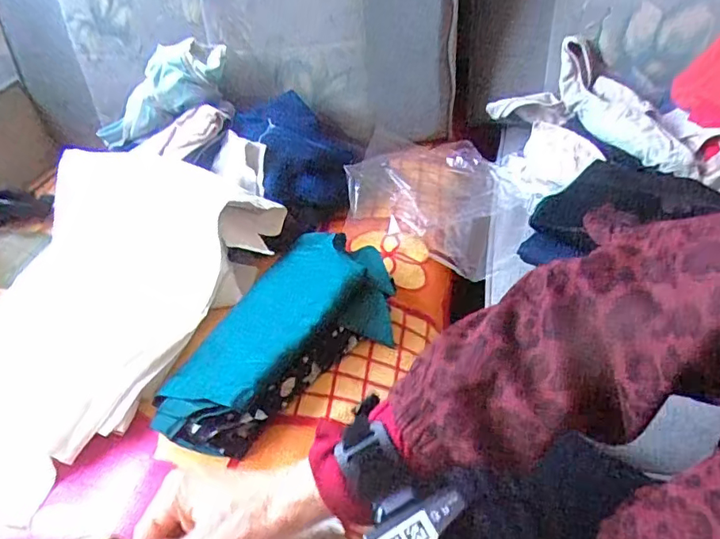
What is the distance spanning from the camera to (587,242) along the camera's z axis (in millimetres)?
612

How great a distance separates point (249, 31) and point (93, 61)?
0.295 metres

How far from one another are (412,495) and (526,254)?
38.8cm

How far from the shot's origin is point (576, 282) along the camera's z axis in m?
0.300

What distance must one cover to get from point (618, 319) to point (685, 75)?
0.633m

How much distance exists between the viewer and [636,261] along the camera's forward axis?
0.944ft

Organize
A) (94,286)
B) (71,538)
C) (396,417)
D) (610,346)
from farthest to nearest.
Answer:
1. (94,286)
2. (71,538)
3. (396,417)
4. (610,346)

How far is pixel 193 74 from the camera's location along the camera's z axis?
32.06 inches

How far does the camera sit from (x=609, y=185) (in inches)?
25.81

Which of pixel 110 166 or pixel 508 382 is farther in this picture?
pixel 110 166

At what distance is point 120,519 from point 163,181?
444 mm

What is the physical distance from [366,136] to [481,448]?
0.707 m

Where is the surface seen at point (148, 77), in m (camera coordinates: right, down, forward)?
(-0.312, -0.284, 0.785)

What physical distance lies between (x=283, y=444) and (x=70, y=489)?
0.200m

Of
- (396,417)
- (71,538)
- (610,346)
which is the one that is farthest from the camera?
(71,538)

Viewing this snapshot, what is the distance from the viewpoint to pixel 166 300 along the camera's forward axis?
25.50 inches

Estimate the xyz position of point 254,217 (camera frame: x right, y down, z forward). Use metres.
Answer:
(-0.140, -0.068, 0.700)

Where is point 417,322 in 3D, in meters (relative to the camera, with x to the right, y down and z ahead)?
(0.070, 0.064, 0.642)

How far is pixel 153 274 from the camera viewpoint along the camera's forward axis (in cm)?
67.3

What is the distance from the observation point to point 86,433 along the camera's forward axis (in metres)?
0.508

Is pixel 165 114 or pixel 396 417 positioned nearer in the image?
pixel 396 417

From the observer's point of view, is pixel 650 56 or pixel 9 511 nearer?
pixel 9 511

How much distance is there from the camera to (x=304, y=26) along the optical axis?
2.729 feet
